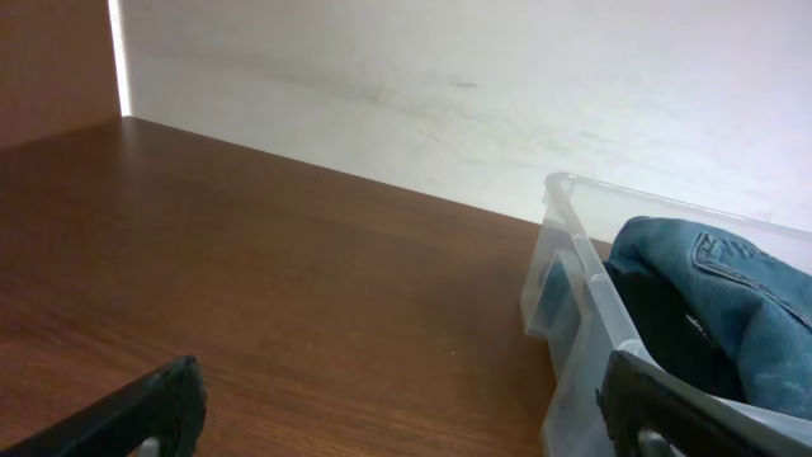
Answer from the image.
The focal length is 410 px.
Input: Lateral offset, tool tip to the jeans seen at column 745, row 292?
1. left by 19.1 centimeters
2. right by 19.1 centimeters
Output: 2
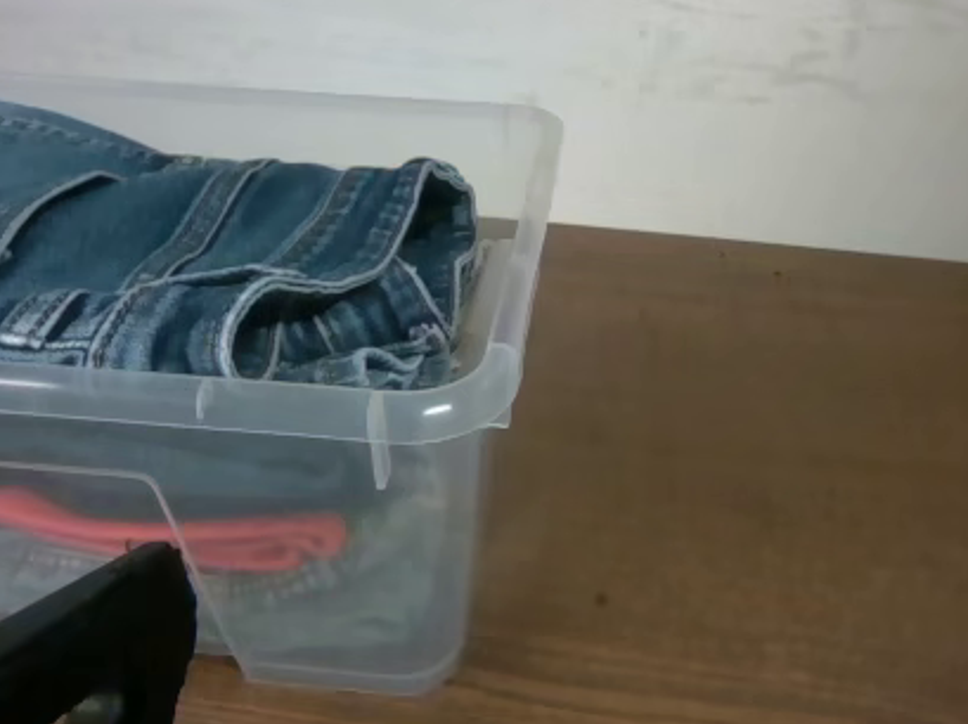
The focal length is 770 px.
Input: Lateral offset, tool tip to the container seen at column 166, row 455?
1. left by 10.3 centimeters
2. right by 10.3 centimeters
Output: 1
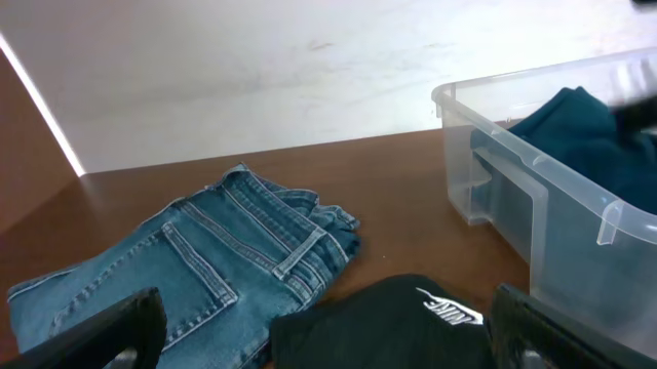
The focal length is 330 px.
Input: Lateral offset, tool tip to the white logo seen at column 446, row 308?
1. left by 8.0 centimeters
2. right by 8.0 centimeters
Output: 2
